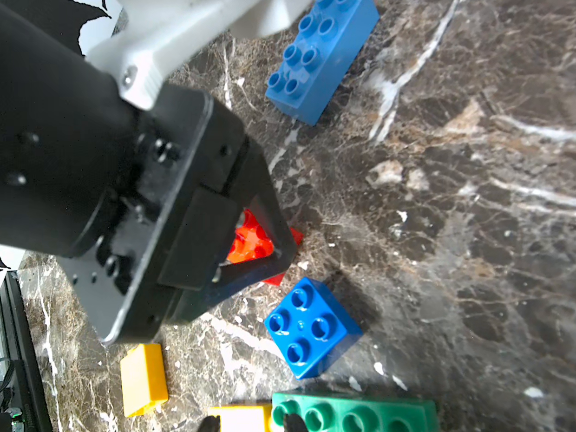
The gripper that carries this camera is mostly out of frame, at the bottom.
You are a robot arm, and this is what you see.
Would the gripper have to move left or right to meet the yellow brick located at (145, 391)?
Left.
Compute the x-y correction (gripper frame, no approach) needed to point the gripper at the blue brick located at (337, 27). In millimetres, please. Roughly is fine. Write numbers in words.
Right forty-six millimetres / up one hundred twelve millimetres.
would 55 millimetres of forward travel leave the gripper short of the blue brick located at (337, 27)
Yep.
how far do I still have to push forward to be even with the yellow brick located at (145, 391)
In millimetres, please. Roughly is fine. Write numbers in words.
Eighty-nine millimetres.
